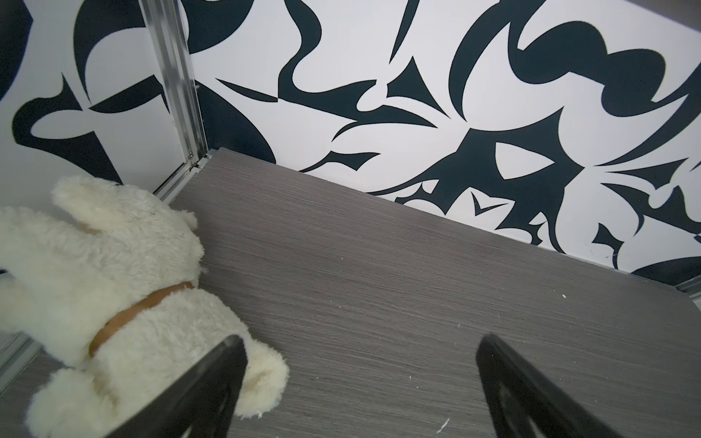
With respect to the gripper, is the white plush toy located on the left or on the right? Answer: Left.
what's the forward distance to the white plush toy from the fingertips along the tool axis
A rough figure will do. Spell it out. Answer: Nine centimetres.
